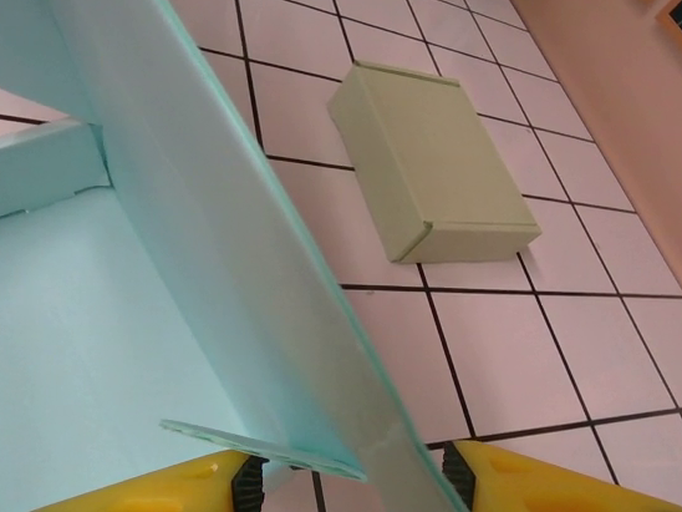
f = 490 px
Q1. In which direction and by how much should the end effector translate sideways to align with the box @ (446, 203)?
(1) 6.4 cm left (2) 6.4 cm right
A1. (2)

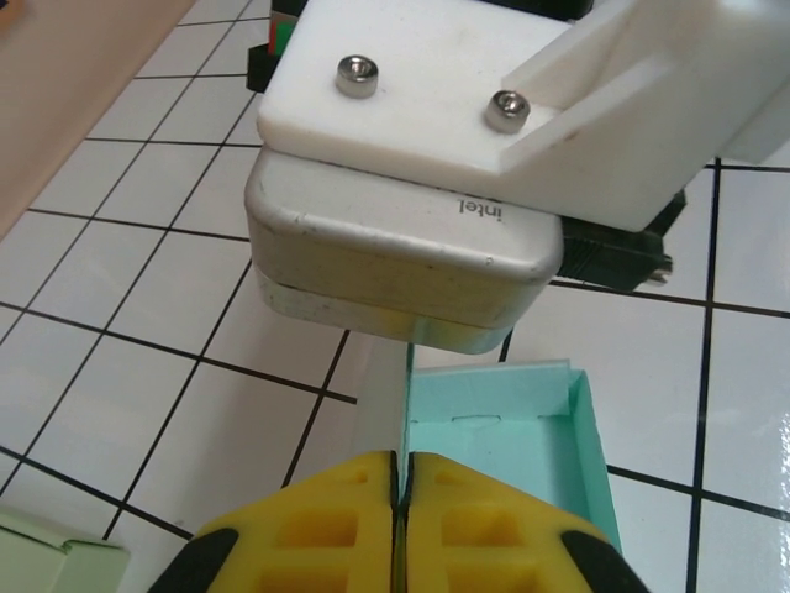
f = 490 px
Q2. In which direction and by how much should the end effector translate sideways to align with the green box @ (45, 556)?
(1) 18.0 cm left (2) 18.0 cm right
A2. (1)

